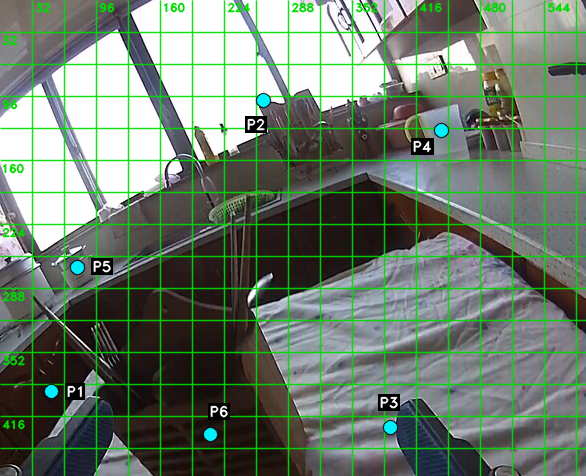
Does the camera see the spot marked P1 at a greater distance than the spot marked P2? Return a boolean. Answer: false
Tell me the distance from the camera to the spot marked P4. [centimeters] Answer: 93.8 cm
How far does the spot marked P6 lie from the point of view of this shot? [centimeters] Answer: 24.2 cm
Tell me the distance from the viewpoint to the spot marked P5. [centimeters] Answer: 160.7 cm
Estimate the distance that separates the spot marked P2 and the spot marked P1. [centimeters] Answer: 180.6 cm
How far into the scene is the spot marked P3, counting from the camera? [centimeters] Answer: 27.9 cm
